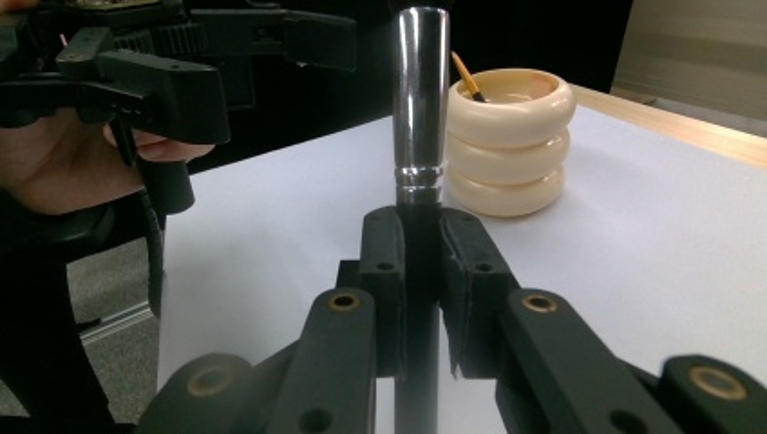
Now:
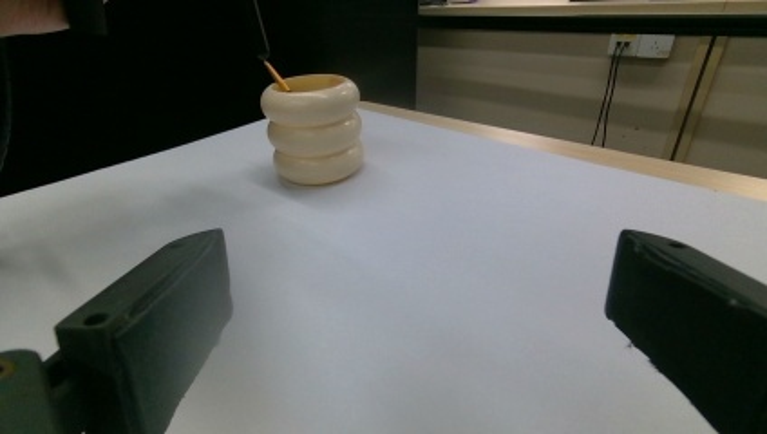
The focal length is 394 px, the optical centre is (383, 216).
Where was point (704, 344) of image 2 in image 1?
on the gripper
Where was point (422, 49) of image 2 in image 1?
[637, 2]
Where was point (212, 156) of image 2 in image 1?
[377, 150]
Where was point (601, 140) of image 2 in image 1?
out of view
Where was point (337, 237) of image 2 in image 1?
hidden
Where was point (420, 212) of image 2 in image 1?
[649, 296]
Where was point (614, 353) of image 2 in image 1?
out of view
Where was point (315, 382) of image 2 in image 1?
out of view
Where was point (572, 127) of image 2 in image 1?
out of view
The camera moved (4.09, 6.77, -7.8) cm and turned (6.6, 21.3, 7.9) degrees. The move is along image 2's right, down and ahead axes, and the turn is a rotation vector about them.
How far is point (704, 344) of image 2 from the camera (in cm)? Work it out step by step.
Match in image 1: it moves with the camera, so can't triangulate
Depth ≈ 6.6 cm
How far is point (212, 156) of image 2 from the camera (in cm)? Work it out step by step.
Match in image 1: (377, 150)
Lens distortion: small
With the camera's turn undone = (377, 150) rotated by (-6.6, -21.3, -7.9) degrees = (217, 205)
Shift in y = 205 − 156 = 49 px
Pixels from centre = 205 − 216 = -11 px
Depth = (focal length × move down − pixels from centre × move ahead) ÷ shift = (394 × 6.77 − (-11) × (-7.8)) ÷ 49 = (2667.38 − 85.8) ÷ 49 = 2581.58 ÷ 49 = 52.7 cm
